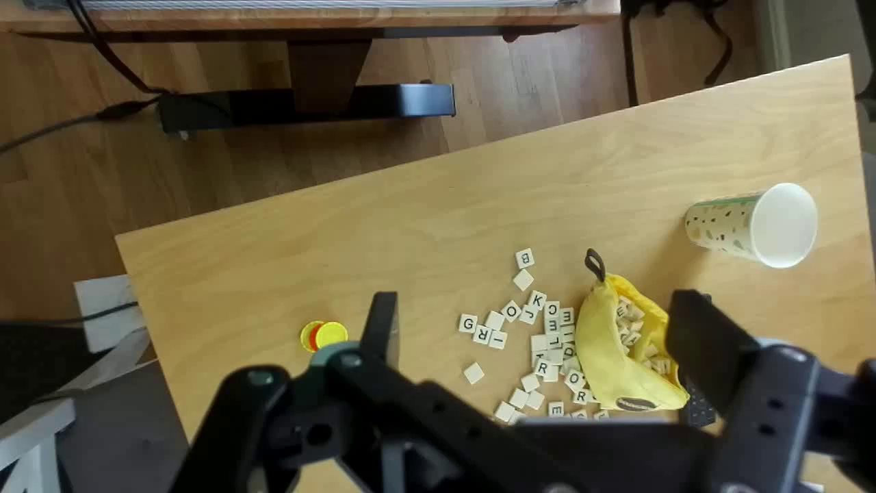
How much is the width of the cup (mm)? Leave out the unit.
74

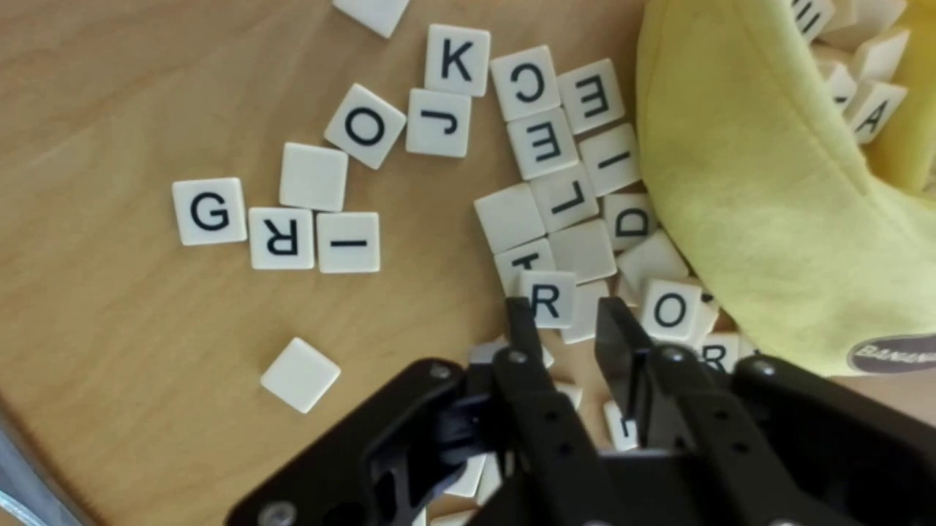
How much is the width of the lone blank tile (mm)? Leave out the unit.
19

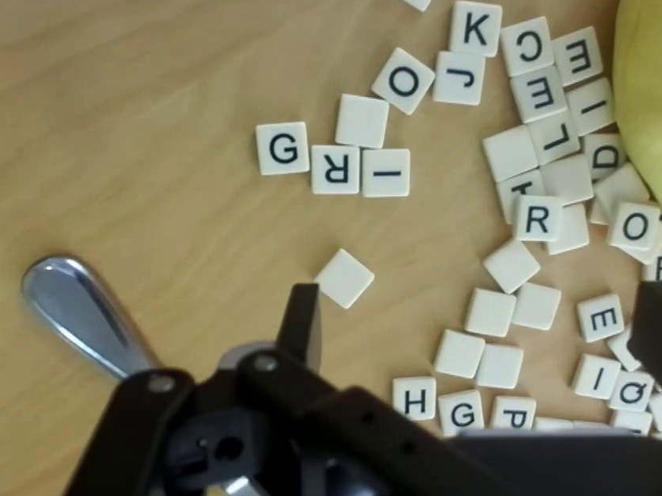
How much is the width of the single blank tile (mm)? Leave out the unit.
20

